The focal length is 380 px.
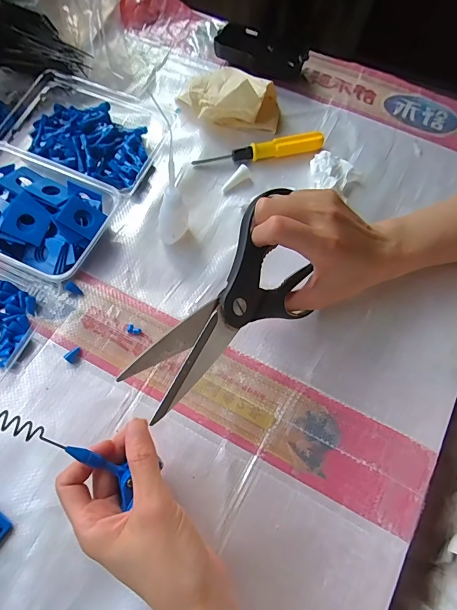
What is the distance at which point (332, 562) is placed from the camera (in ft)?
0.940

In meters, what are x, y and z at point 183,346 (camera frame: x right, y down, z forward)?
(-0.034, 0.031, 0.266)

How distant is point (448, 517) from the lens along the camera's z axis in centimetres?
36.3

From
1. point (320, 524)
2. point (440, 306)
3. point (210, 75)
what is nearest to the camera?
point (320, 524)

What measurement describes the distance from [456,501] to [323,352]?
179 millimetres

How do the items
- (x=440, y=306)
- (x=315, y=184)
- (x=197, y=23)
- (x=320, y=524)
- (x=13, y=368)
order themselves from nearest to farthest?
(x=320, y=524) < (x=13, y=368) < (x=440, y=306) < (x=315, y=184) < (x=197, y=23)

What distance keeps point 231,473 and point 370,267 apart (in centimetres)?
20.5

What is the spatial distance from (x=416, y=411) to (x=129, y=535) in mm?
252

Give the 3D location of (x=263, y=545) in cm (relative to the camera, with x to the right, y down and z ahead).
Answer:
(2.4, 18.4, 28.4)

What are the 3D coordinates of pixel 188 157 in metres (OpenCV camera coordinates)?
(-0.049, -0.160, 0.437)

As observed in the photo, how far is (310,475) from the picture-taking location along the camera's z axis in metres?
0.312

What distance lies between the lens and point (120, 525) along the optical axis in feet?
0.752

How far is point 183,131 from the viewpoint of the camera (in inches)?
18.04

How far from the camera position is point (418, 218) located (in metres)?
0.374

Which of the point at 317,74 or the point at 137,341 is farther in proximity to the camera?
the point at 317,74

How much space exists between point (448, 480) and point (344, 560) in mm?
161

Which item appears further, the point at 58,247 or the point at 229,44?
the point at 229,44

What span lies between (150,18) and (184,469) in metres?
0.572

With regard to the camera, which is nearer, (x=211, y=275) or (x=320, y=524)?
(x=320, y=524)

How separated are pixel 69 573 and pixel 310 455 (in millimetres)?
210

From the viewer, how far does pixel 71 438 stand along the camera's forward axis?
30.7 centimetres

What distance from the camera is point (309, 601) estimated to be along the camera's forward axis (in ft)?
0.895

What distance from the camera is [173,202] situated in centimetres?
34.6
